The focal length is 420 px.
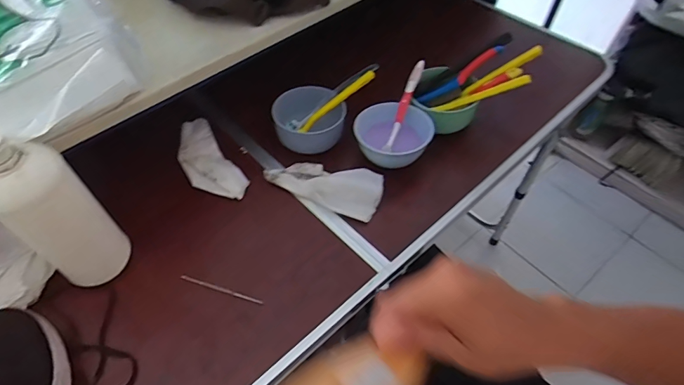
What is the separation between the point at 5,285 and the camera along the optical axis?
47.5 cm

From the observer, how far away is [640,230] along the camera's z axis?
1.236 meters

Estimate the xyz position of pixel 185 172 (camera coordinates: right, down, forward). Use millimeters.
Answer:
(-238, -30, 621)

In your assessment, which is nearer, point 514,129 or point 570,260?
point 514,129

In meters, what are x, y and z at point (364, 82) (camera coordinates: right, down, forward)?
(0.034, -0.166, 0.642)

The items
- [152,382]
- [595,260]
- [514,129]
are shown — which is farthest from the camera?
[595,260]

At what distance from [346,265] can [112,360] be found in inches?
11.69

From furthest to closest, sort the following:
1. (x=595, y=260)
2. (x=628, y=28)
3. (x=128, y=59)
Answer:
(x=595, y=260) → (x=628, y=28) → (x=128, y=59)

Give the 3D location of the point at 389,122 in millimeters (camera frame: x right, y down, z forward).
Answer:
(70, -104, 632)

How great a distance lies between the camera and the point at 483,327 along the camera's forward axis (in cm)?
28.6

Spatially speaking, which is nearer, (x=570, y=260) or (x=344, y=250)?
(x=344, y=250)

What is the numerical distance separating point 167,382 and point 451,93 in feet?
1.829

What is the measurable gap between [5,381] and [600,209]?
1429mm

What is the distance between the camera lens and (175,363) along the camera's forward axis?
0.465 m

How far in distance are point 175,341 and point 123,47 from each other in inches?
14.34

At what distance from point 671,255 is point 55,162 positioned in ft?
4.747

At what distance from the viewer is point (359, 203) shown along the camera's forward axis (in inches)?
22.78

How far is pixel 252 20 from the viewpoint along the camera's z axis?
22.88 inches

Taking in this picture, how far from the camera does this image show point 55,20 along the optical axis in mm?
442

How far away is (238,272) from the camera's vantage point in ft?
1.743

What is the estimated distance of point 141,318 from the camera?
0.497m

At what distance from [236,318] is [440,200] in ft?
1.080

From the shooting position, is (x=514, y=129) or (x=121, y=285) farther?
(x=514, y=129)
